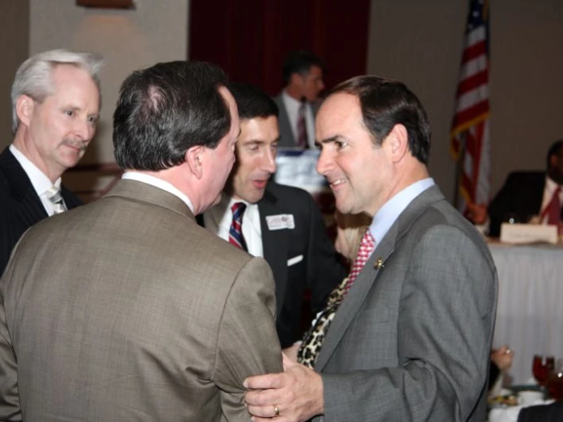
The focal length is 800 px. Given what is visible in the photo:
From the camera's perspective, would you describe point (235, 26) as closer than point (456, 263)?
No

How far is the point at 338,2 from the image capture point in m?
8.07

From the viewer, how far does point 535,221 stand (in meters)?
5.71

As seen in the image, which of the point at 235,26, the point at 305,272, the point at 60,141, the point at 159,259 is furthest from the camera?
the point at 235,26

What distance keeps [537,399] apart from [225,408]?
1928 mm

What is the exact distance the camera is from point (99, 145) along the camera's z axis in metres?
5.74

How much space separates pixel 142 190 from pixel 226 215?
4.44 ft

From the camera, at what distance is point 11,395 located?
68.8 inches

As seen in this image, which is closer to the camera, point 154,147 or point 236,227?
point 154,147

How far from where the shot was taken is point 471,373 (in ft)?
5.65

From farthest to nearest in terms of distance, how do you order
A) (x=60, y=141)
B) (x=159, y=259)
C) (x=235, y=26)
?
1. (x=235, y=26)
2. (x=60, y=141)
3. (x=159, y=259)

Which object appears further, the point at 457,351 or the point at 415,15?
the point at 415,15

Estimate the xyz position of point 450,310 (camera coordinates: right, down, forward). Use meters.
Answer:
(0.36, 0.21, 1.70)

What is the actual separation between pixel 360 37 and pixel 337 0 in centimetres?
44

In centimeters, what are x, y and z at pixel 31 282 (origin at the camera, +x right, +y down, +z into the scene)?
(-49, 14, 157)

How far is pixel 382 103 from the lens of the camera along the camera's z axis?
2.01 metres

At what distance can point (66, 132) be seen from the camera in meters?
2.61

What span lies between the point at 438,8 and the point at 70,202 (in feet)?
22.7

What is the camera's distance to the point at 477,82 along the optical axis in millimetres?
8262

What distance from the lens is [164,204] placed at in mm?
1571

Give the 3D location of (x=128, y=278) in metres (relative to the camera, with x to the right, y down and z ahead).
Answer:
(-0.28, 0.12, 1.48)

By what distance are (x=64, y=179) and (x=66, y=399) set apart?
171 inches

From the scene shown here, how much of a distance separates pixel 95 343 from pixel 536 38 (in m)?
8.61
